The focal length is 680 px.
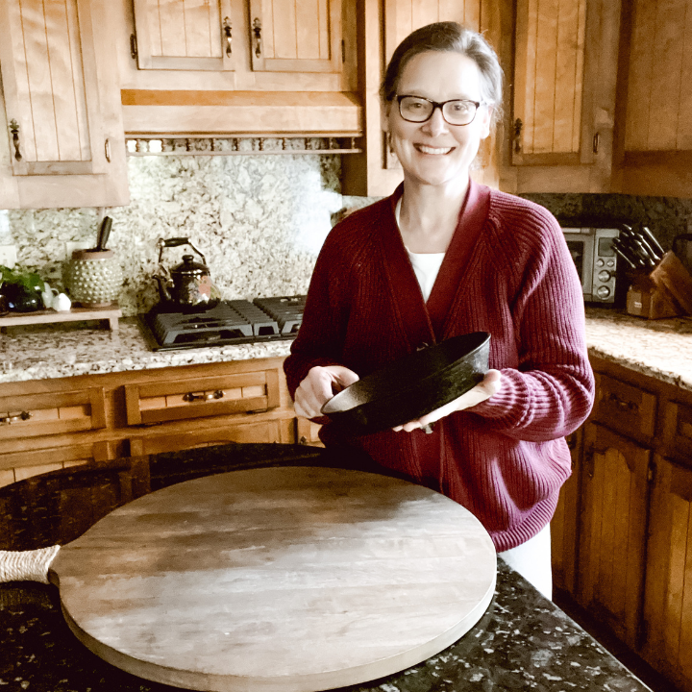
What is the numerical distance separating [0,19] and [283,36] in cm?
83

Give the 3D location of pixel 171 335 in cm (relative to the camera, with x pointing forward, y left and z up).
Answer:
(213, 55, 3)

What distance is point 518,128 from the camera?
2.42m

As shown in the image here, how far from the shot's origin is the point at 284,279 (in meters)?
2.76

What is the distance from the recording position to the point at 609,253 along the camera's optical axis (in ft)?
7.93

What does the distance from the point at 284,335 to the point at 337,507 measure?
1.35 metres

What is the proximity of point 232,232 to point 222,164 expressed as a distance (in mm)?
254

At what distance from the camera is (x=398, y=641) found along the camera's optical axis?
0.65m

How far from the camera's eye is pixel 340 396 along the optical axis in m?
1.03

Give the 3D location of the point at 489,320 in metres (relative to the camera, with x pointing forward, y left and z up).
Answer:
(1.13, -0.24, 0.04)

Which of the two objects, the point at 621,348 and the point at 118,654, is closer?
the point at 118,654

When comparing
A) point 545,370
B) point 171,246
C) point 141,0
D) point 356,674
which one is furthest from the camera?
point 171,246

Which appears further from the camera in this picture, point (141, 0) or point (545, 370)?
point (141, 0)

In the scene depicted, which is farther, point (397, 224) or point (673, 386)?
point (673, 386)

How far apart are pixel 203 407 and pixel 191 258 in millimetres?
575

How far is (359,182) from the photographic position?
8.21 ft

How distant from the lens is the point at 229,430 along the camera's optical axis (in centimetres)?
218

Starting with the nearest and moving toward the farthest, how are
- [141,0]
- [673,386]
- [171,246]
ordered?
[673,386], [141,0], [171,246]

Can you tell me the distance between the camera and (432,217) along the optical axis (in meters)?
1.22

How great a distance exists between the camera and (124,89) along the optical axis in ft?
7.00

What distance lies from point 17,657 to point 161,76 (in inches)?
74.0

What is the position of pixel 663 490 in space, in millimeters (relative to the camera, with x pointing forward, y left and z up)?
(1812, -844, -384)

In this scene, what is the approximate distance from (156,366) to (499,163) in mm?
1410
